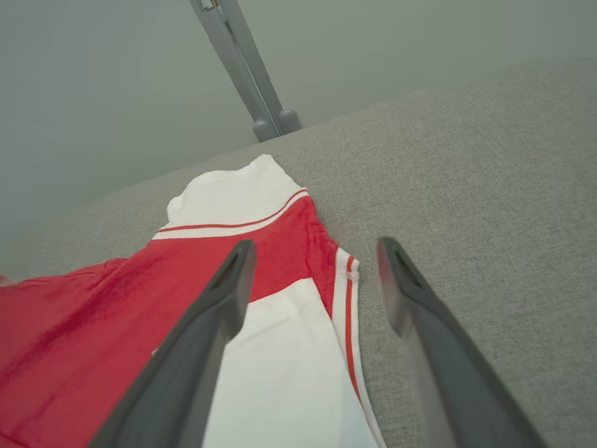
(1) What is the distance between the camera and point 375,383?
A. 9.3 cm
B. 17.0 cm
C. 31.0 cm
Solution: B
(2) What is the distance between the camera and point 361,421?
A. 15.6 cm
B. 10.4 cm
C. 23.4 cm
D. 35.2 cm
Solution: A
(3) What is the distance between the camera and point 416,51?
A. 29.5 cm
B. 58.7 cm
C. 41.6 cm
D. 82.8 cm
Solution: B
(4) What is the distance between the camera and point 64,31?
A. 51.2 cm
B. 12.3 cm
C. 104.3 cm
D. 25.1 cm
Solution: A
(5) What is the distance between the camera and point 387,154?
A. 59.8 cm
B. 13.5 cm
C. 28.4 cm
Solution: C
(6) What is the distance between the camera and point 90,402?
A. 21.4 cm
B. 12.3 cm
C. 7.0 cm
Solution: A
